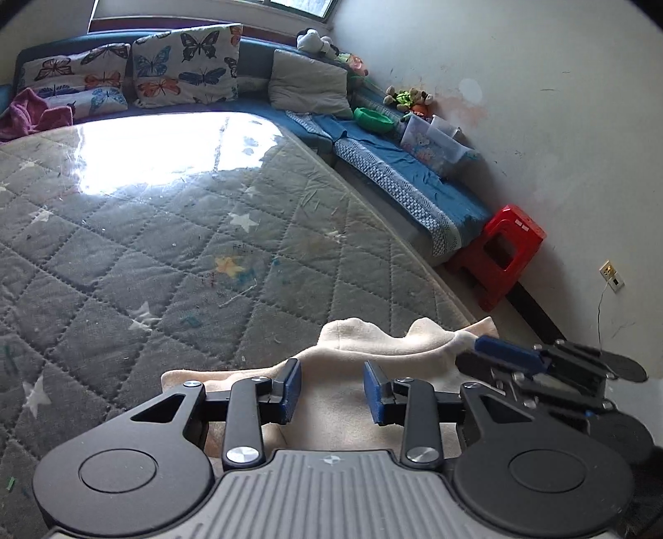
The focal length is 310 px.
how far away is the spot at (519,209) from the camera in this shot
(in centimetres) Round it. 144 cm
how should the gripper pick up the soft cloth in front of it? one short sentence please pinch a raised fold gently and lift it slowly so it doesn't snag or drag.
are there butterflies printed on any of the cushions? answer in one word yes
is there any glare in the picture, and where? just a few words yes, bright glare on the tabletop's far side
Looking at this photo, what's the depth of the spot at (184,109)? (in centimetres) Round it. 116 cm
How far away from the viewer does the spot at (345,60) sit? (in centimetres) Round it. 178 cm
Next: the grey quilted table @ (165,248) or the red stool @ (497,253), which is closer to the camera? the grey quilted table
